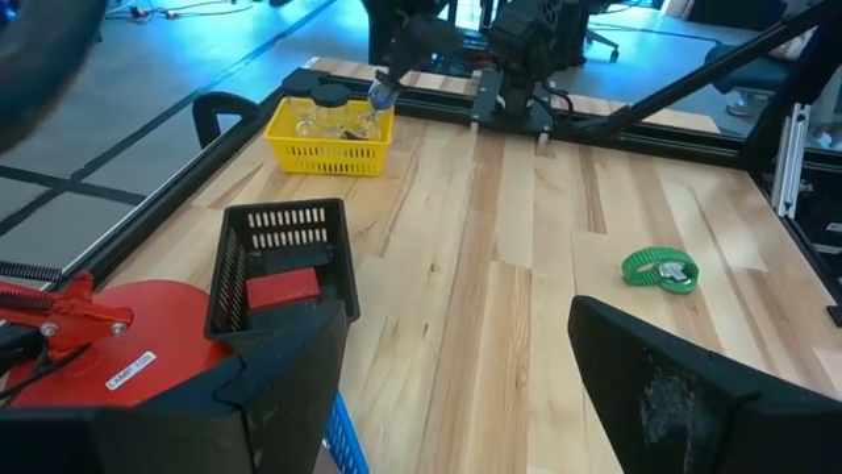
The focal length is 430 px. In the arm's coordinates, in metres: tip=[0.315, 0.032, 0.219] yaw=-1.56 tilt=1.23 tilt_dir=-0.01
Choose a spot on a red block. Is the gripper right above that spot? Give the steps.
Red block: at (283, 287)
Where the gripper would land: below the picture
Offset right in the picture ≈ -0.127 m
Offset up in the picture ≈ 0.199 m
Picture right, in the arm's axes = (cos(yaw), sin(yaw)) = (cos(-1.56), sin(-1.56)) = (0.011, -1.000)
Picture up, in the arm's axes = (-sin(yaw), cos(yaw)) = (1.000, 0.011)
Move = offset right × picture right + offset up × picture up = -0.127 × (0.011, -1.000) + 0.199 × (1.000, 0.011) = (0.198, 0.129) m
Target = tip + move = (0.315, 0.032) + (0.198, 0.129) = (0.513, 0.161) m
Length of the move = √(0.198² + 0.129²) = 0.236 m
Lined up (within 0.02 m)? 0.236 ≥ 0.02, so no
